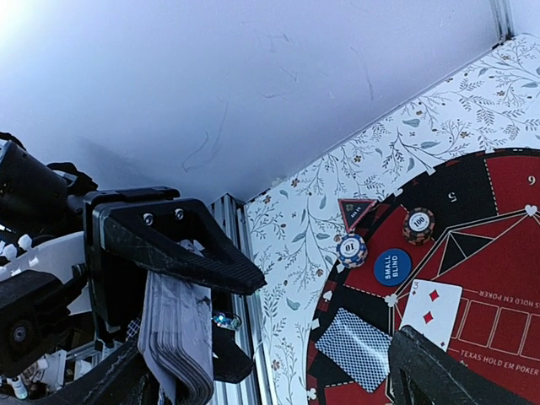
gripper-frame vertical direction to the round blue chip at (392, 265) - down
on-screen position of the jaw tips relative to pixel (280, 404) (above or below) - above
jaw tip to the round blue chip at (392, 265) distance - 27.9 centimeters
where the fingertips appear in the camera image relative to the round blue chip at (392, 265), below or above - below
